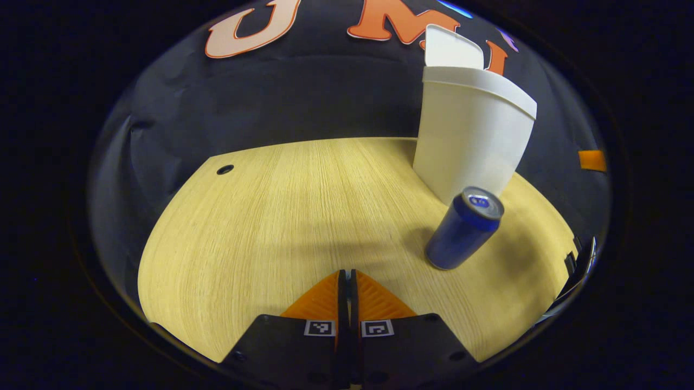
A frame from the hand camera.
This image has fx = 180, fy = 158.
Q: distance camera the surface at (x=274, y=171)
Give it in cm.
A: 31.2 cm.
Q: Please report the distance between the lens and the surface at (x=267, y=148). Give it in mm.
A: Maybe 397 mm.
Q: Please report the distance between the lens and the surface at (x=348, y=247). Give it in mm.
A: The camera is 188 mm from the surface at (x=348, y=247).
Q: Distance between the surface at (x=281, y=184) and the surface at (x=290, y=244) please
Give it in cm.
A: About 13.2 cm, straight-line.
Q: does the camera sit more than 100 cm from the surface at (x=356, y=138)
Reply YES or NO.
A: NO
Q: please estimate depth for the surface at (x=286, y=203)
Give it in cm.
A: Roughly 24.4 cm.
